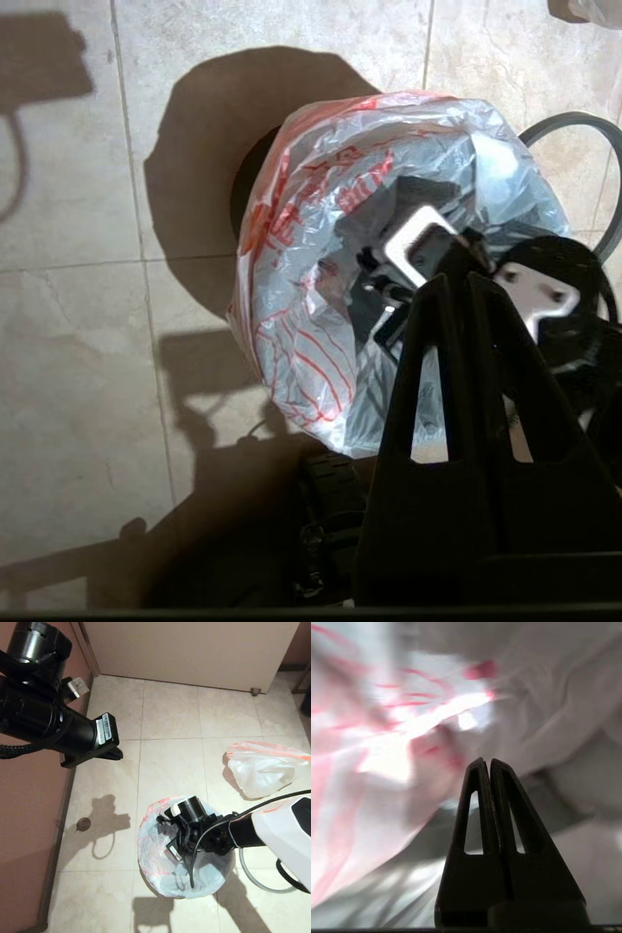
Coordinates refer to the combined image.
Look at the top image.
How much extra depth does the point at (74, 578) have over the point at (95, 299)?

146 mm

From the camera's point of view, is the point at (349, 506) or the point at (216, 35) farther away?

the point at (349, 506)

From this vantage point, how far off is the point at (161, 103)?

564 mm

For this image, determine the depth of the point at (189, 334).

674 mm

